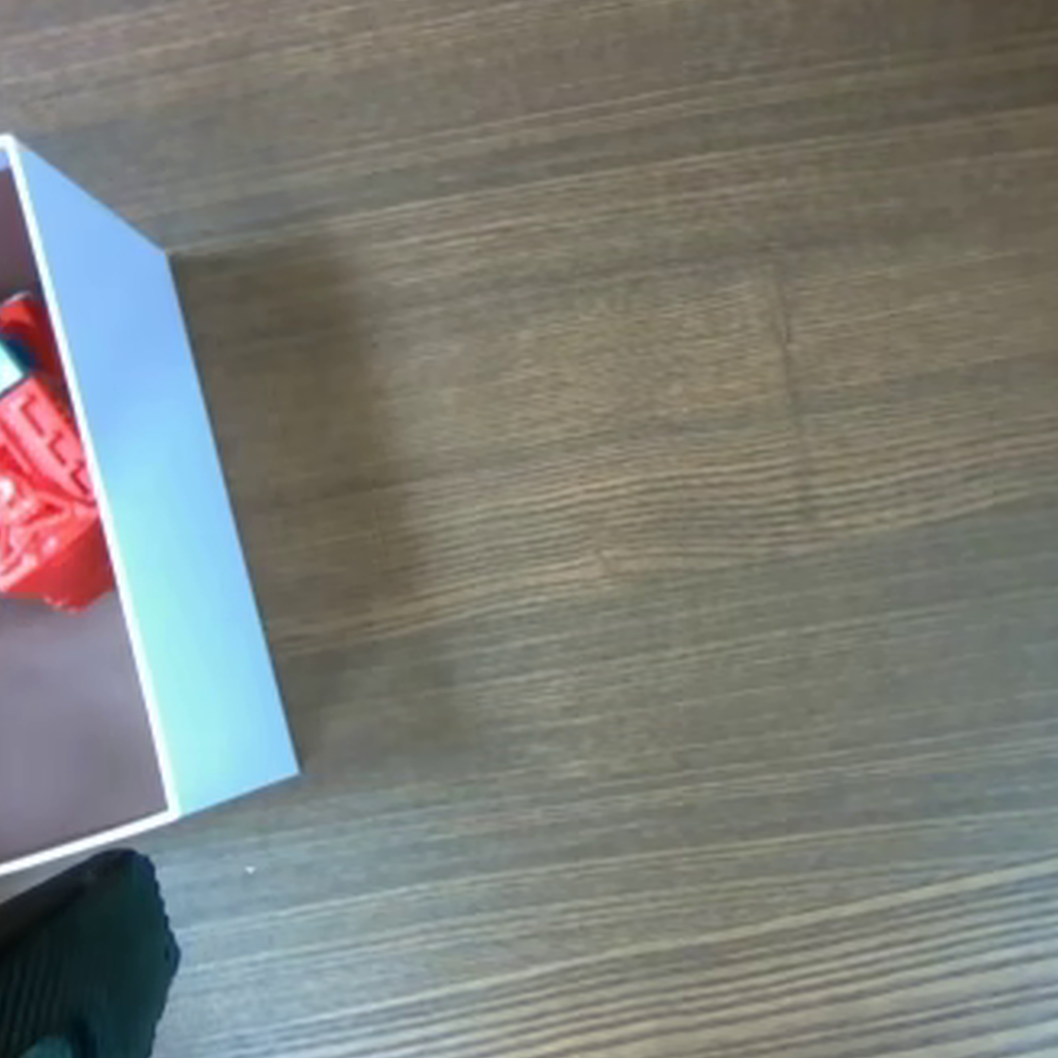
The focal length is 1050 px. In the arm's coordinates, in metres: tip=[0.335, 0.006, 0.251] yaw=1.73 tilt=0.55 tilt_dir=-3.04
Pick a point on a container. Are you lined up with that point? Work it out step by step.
Container: at (182, 496)
Where the gripper would land: (650, 718)
Error right in the image ≈ -0.148 m
Error up in the image ≈ 0.069 m
Image right, in the arm's axes = (cos(yaw), sin(yaw)) = (cos(1.73), sin(1.73)) = (-0.159, 0.987)
Image up, in the arm's axes = (-sin(yaw), cos(yaw)) = (-0.987, -0.159)
Move = error right × image right + error up × image up = -0.148 × (-0.159, 0.987) + 0.069 × (-0.987, -0.159) = (-0.045, -0.157) m
Goal = tip + move = (0.335, 0.006) + (-0.045, -0.157) = (0.290, -0.151) m
Length of the move = √((-0.045)² + (-0.157)²) = 0.163 m
Lined up (within 0.02 m)? 0.163 ≥ 0.02, so no
